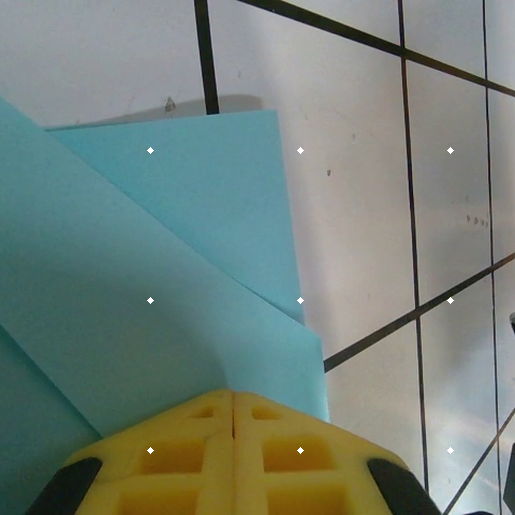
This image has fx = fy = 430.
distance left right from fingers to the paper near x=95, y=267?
2.3 centimeters left
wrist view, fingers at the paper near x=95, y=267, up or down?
up
